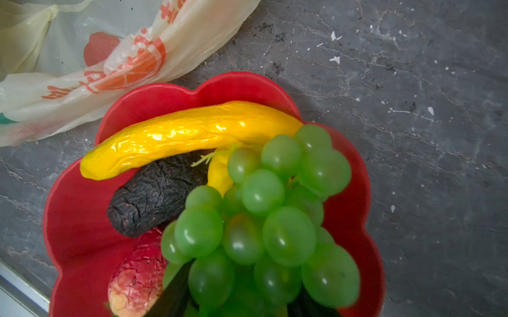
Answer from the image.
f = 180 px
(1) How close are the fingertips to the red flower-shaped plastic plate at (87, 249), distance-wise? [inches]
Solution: 5.6 inches
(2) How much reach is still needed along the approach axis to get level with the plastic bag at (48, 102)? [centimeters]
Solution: 7.1 centimeters
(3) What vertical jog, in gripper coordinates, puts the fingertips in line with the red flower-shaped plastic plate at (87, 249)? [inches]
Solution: down by 1.7 inches
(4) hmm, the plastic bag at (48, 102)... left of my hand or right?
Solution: left
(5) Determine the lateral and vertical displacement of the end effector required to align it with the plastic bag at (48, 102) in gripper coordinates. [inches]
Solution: left by 5.4 inches, up by 2.5 inches
